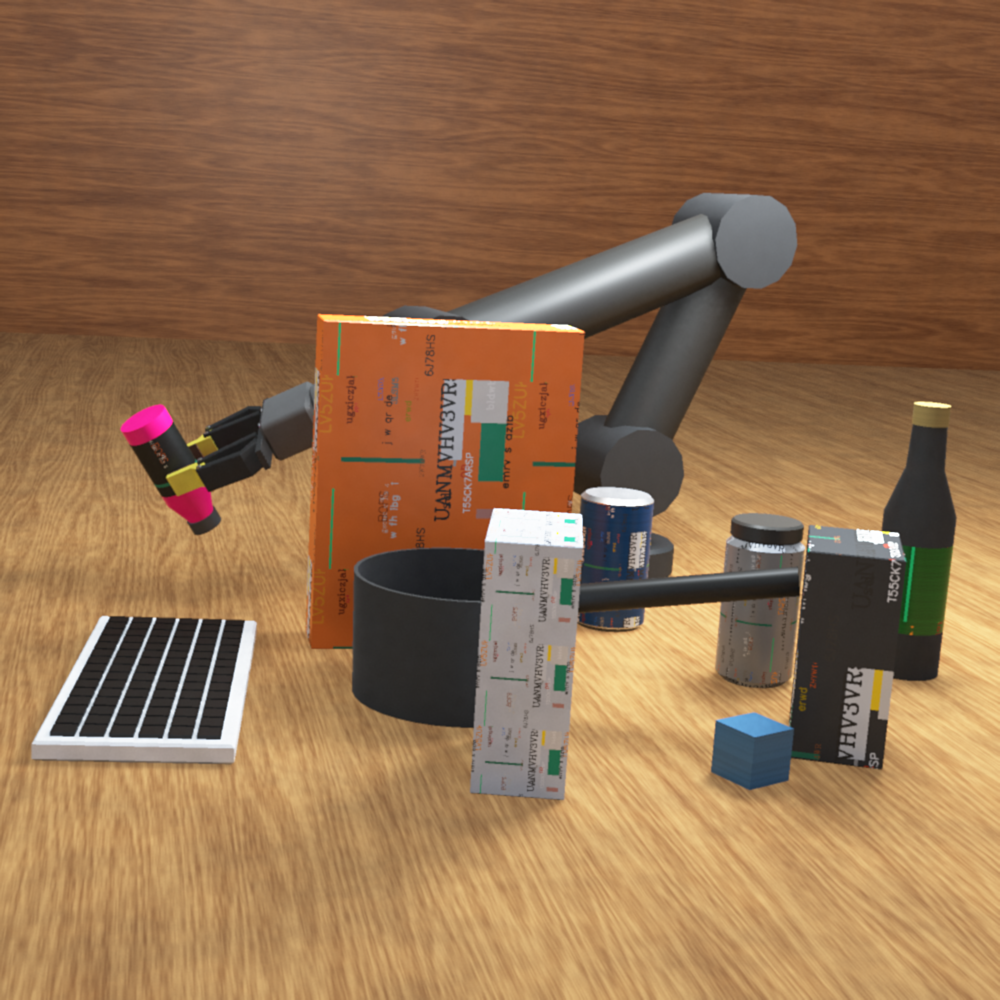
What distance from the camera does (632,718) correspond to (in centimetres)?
116.1

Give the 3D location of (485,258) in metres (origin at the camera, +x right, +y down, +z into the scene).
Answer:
(-0.036, -0.601, 3.835)

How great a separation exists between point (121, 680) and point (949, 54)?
3.462 m

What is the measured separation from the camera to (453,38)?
12.172 feet

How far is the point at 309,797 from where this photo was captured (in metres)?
0.972

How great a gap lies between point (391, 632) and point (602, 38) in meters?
2.959

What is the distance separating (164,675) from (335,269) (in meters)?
2.713

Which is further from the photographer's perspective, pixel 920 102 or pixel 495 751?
pixel 920 102

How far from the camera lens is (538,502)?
51.16 inches

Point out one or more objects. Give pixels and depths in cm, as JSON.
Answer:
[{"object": "box", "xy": [430, 442], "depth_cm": 127.0}, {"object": "jar", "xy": [761, 623], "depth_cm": 123.7}]

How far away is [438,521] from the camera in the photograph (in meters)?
1.285

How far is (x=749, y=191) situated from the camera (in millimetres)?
3951

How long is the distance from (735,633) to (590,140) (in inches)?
109.19

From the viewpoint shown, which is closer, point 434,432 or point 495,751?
point 495,751

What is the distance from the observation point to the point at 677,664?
130.6 cm

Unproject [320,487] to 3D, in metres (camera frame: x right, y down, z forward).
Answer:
(-0.146, -0.010, 1.258)

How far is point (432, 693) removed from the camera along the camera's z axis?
43.82 inches

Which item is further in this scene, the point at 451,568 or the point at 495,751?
the point at 451,568
